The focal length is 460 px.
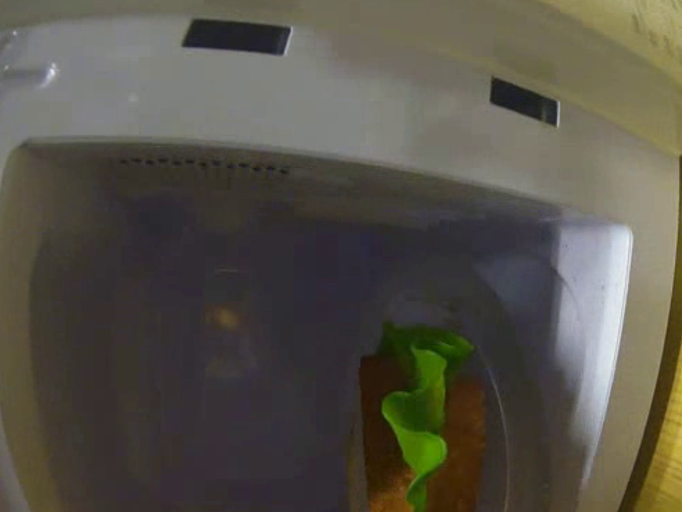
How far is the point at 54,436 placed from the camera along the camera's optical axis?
9.3 cm

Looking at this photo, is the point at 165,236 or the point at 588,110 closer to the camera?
the point at 588,110

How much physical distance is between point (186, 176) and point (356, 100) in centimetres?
5.5

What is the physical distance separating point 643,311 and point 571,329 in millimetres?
29

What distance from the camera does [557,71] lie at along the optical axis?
0.097 meters

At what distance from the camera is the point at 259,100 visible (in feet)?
0.287

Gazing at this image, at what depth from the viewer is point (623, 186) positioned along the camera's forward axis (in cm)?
11.8

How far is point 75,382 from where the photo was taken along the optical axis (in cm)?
11.5

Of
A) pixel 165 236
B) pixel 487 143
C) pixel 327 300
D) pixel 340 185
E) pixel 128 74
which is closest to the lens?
pixel 128 74

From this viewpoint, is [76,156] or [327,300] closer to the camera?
[76,156]

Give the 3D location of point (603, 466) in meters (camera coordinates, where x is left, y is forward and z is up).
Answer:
(-0.097, 0.125, -0.086)

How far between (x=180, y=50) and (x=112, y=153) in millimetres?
29

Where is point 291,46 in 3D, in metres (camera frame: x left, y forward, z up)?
(0.013, 0.089, 0.054)

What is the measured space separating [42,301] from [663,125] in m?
0.185

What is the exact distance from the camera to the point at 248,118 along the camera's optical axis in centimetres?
8.7

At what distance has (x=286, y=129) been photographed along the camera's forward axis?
0.090 metres

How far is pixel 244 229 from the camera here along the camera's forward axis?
276mm

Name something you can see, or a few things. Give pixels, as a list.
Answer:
- white microwave (350, 2)
